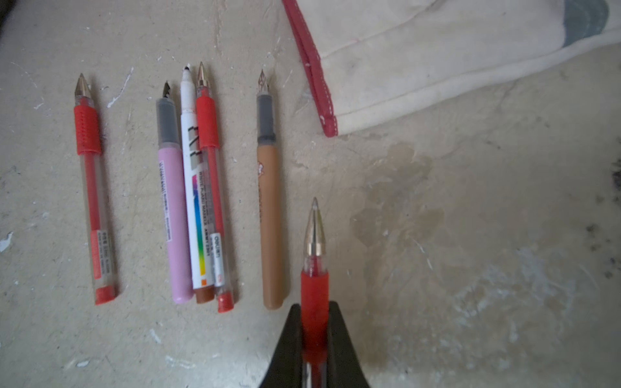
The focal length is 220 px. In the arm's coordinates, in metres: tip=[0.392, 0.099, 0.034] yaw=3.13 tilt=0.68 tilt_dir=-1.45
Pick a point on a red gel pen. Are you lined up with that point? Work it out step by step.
Red gel pen: at (313, 285)
Going straight down, the gripper lands at: (311, 303)
Error right in the picture ≈ 0.005 m
Error up in the picture ≈ 0.016 m
Picture right, in the arm's axes = (cos(yaw), sin(yaw)) = (cos(3.13), sin(3.13)) = (-1.000, 0.012)
Picture up, in the arm's axes = (-sin(yaw), cos(yaw)) = (-0.012, -1.000)
Move = error right × picture right + error up × picture up = 0.005 × (-1.000, 0.012) + 0.016 × (-0.012, -1.000) = (-0.005, -0.016) m
Target = tip + move = (0.392, 0.099) + (-0.005, -0.016) = (0.387, 0.083) m
Distance to move = √((-0.005)² + (-0.016)²) = 0.017 m
Lined up (within 0.02 m)? 0.017 < 0.02, so yes
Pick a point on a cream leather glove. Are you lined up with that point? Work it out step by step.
Cream leather glove: at (437, 67)
Going straight down, the gripper lands at: (311, 303)
Error right in the picture ≈ 0.068 m
Error up in the picture ≈ 0.114 m
Picture right, in the arm's axes = (cos(yaw), sin(yaw)) = (cos(3.13), sin(3.13)) = (-1.000, 0.012)
Picture up, in the arm's axes = (-sin(yaw), cos(yaw)) = (-0.012, -1.000)
Move = error right × picture right + error up × picture up = 0.068 × (-1.000, 0.012) + 0.114 × (-0.012, -1.000) = (-0.069, -0.113) m
Target = tip + move = (0.392, 0.099) + (-0.069, -0.113) = (0.323, -0.014) m
Distance to move = √((-0.069)² + (-0.113)²) = 0.132 m
Lined up (within 0.02 m)? 0.132 ≥ 0.02, so no
